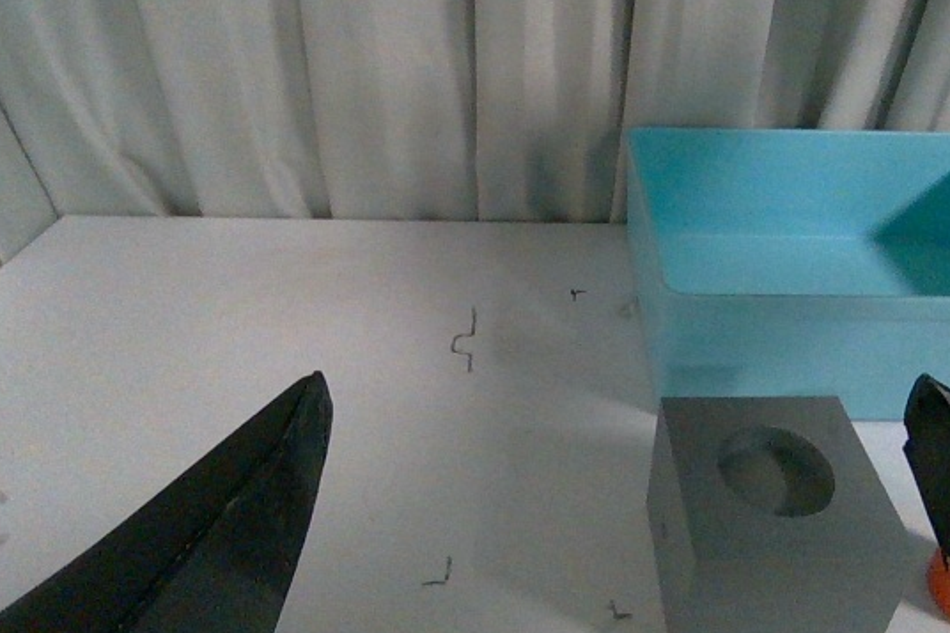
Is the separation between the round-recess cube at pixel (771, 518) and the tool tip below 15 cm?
no
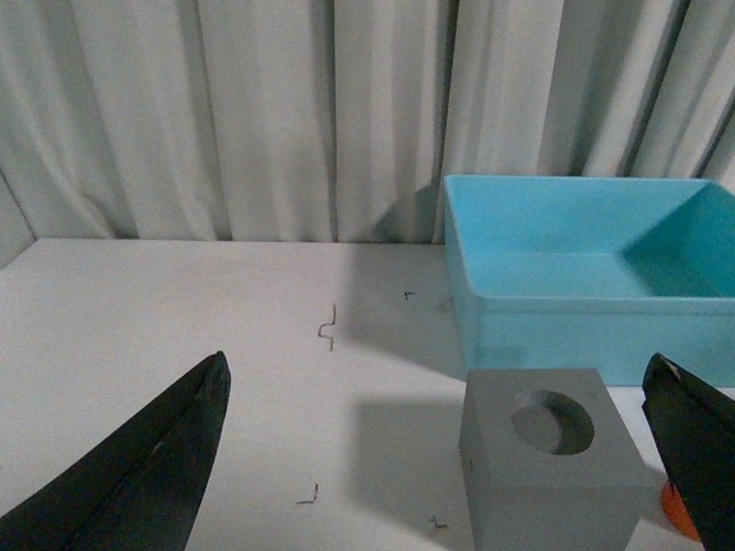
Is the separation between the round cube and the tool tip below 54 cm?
yes
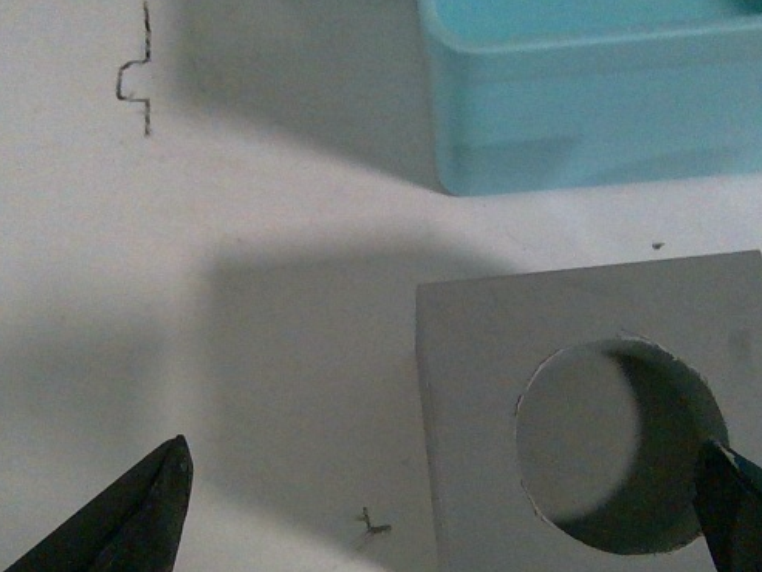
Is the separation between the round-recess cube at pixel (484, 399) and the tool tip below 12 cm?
yes
